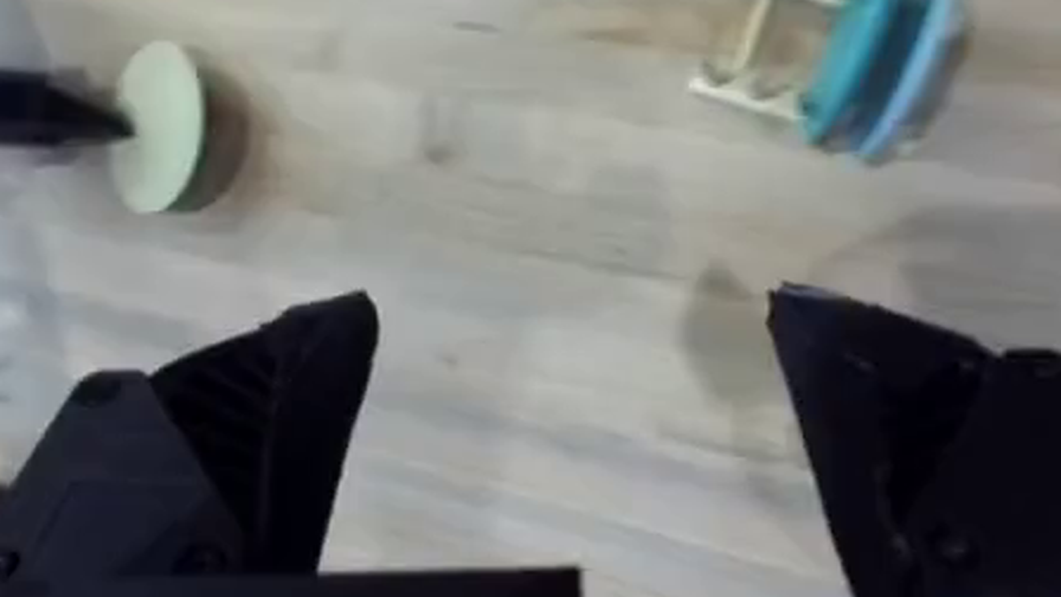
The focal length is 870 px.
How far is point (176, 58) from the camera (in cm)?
58.2
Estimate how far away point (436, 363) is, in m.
0.55
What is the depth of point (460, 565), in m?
0.54
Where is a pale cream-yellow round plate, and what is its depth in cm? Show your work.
Location: (155, 162)
Opposite edges: (150, 211), (168, 43)
Span in pixels = sqrt((168 - 150)^2 + (211 - 43)^2) = 169 px
Physical span: about 11.4 cm
Depth = focal length * physical span / span in pixels = 870 * 11.4 / 169 = 58.7 cm
